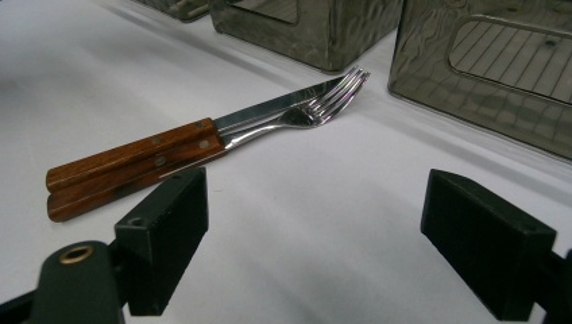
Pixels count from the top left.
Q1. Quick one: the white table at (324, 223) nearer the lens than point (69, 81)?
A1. yes

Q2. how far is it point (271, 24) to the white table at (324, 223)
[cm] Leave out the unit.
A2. 16.8

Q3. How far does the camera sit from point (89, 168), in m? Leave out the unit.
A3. 0.164

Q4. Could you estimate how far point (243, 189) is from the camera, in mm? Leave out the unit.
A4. 161

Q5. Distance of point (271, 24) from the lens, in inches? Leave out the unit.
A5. 9.2

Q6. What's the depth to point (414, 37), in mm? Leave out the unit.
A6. 170

